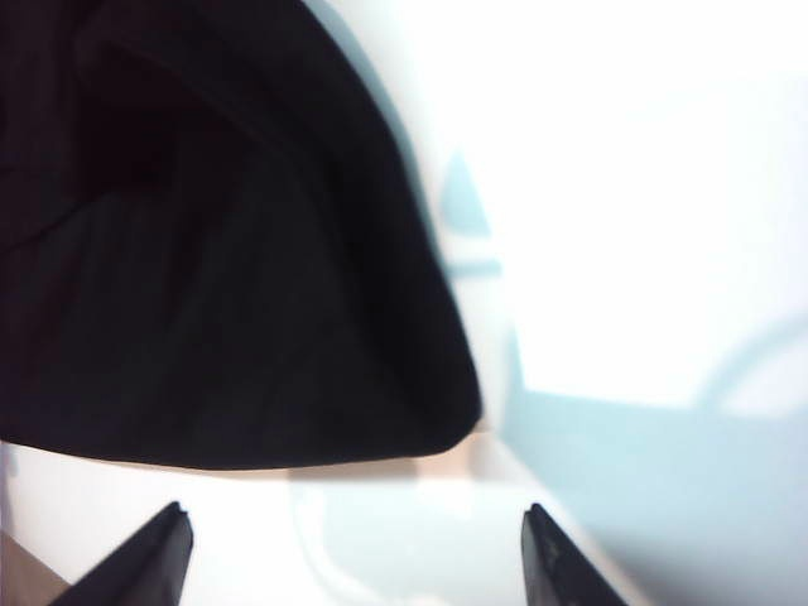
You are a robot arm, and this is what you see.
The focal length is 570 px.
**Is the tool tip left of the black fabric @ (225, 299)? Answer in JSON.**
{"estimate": false}

